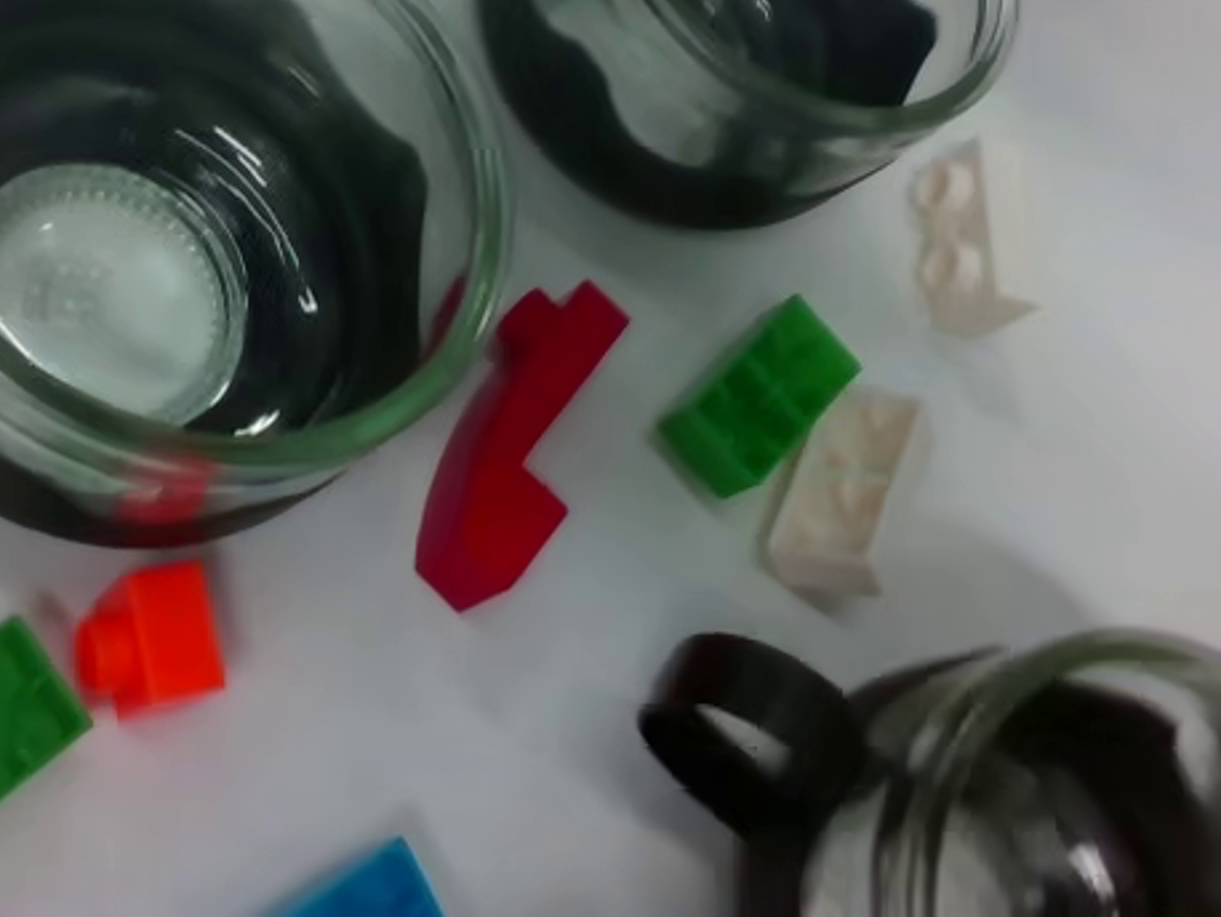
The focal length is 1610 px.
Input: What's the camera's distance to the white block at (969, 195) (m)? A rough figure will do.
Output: Approximately 0.29 meters.
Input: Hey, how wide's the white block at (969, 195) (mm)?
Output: About 19 millimeters across.
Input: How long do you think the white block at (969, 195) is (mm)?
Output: Around 35 millimeters, longest side.
